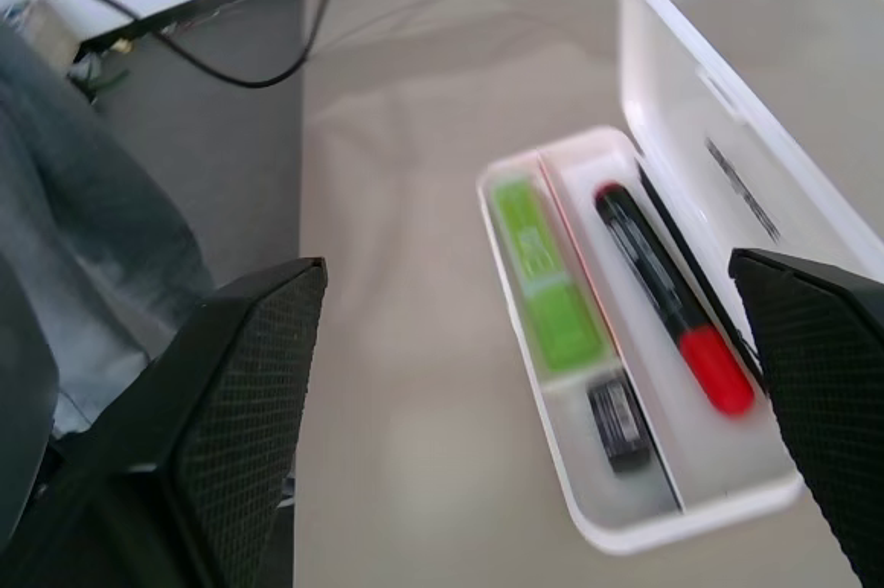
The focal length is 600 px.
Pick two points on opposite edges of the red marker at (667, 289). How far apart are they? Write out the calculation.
Actual size ≈ 12.4 cm
Edge pixels: (606, 187), (743, 414)
Size in pixels = sqrt((743 - 606)^2 + (414 - 187)^2) = 265 px
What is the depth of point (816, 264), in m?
0.086
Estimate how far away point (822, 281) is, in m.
0.077
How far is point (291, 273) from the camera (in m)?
0.088
